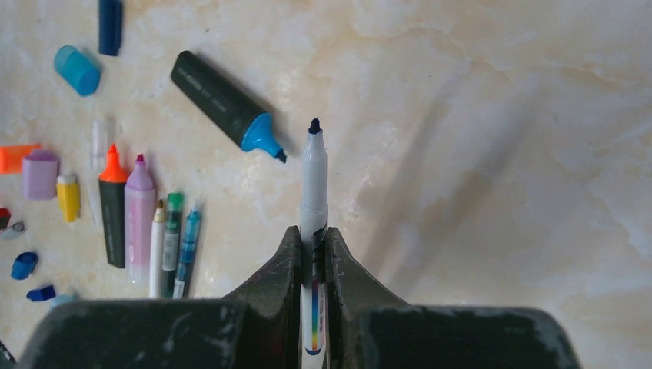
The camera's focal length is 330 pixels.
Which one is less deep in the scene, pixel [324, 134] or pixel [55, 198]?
pixel [324, 134]
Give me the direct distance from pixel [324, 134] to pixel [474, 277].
around 107 millimeters
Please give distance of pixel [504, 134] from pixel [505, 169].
around 16 millimeters
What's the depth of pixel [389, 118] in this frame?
around 170 millimeters
